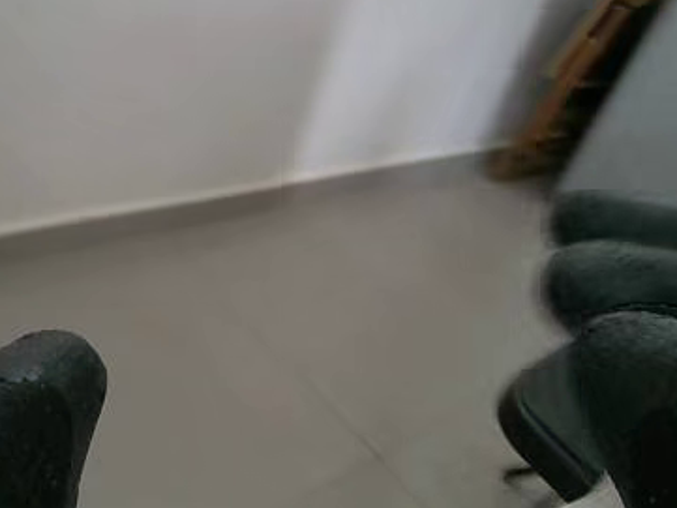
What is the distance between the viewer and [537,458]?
0.81 m

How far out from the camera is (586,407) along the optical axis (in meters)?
0.10

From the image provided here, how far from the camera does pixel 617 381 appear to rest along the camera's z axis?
0.297ft

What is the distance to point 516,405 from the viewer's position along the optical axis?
0.83 metres

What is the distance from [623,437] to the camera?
0.289ft

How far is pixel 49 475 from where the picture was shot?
76 millimetres

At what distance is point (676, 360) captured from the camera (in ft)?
0.27

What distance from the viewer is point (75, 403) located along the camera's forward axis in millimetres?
85

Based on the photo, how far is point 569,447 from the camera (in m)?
0.78
